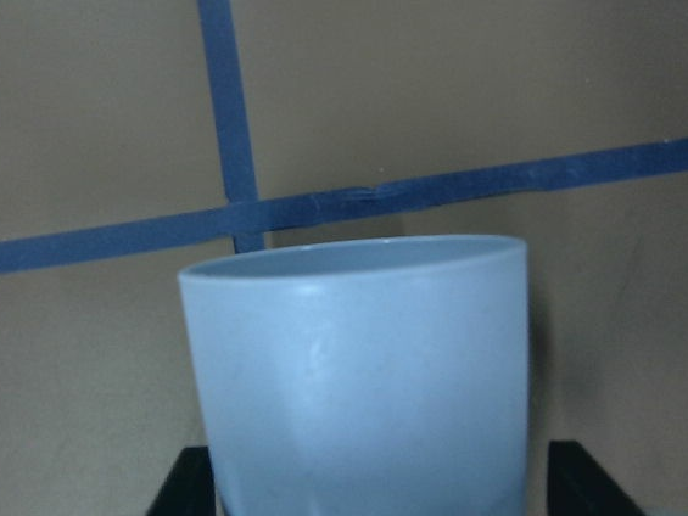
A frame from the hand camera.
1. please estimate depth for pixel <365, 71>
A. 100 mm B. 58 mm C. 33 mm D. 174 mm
D
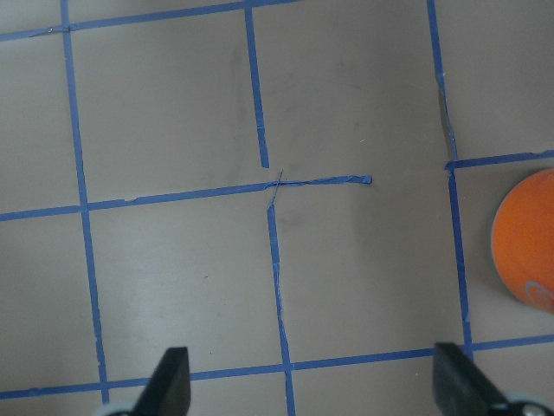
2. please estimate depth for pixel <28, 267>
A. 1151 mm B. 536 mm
B
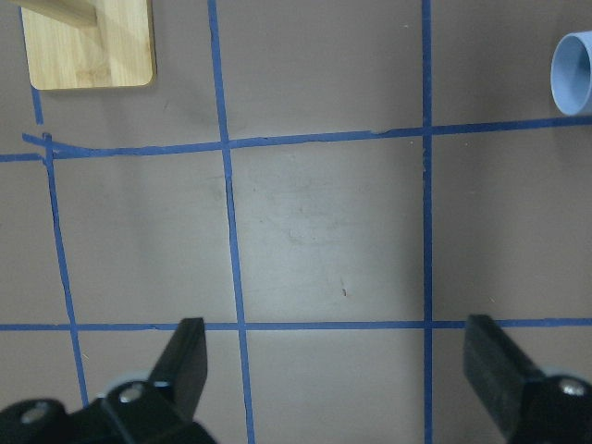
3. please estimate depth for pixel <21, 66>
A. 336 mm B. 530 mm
B
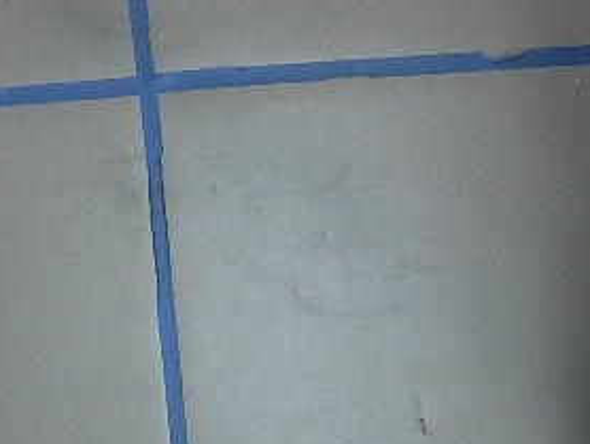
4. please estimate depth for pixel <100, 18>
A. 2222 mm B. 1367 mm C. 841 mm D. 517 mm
D
